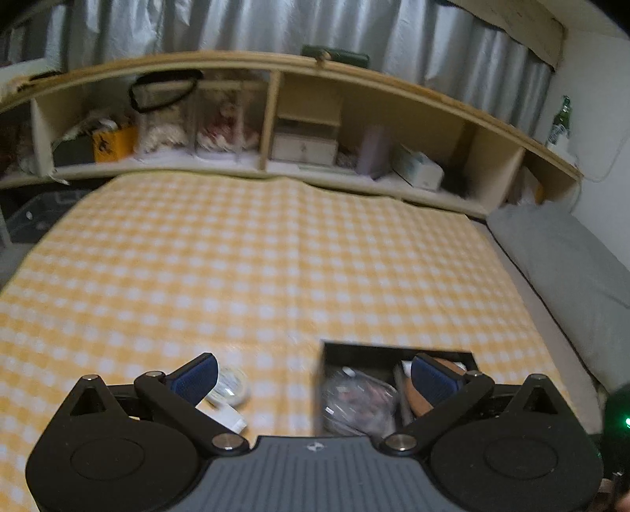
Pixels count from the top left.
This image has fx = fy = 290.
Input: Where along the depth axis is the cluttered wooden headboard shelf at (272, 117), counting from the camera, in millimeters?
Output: 571 mm
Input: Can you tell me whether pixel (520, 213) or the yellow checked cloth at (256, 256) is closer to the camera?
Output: The yellow checked cloth at (256, 256)
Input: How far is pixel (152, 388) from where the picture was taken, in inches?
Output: 3.2 in
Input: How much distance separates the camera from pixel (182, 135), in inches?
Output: 25.8 in
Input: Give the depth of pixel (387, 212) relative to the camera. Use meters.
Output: 0.656 m
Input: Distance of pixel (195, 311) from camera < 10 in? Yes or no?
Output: No
